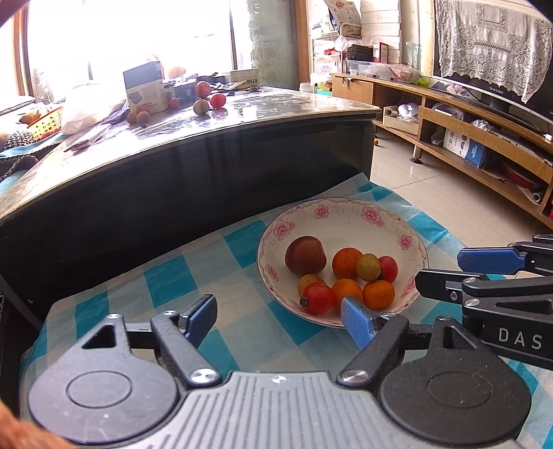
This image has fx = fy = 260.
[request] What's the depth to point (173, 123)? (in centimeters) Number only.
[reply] 32.6
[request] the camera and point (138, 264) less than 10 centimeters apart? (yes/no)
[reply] No.
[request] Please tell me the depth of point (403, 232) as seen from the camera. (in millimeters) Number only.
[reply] 279
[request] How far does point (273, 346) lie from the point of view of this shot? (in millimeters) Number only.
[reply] 222
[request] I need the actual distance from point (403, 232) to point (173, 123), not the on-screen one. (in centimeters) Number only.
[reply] 34.2
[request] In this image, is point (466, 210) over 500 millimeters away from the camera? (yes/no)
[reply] Yes.
